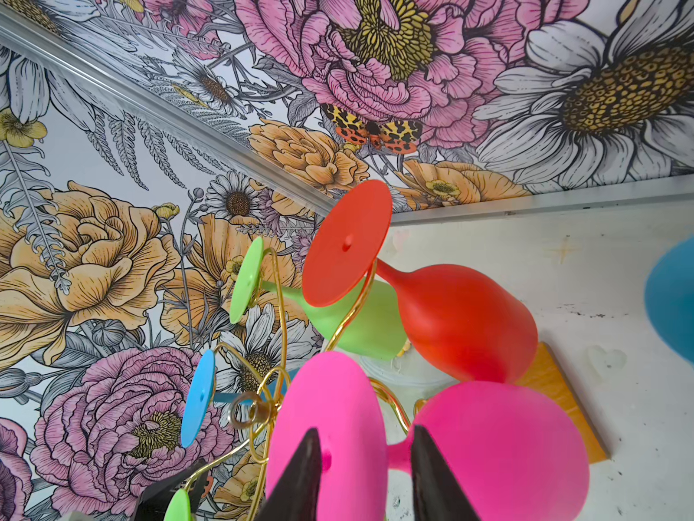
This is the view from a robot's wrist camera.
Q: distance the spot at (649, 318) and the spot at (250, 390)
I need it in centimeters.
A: 76.9 centimeters.
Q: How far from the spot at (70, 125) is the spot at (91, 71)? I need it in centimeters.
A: 9.6 centimeters.
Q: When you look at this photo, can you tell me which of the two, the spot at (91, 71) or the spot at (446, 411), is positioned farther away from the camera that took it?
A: The spot at (91, 71).
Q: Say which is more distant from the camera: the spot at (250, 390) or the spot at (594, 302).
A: The spot at (250, 390).
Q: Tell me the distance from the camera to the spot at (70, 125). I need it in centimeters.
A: 56.5 centimeters.
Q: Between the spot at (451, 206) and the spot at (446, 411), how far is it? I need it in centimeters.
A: 48.1 centimeters.
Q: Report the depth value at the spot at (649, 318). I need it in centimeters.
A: 16.8 centimeters.
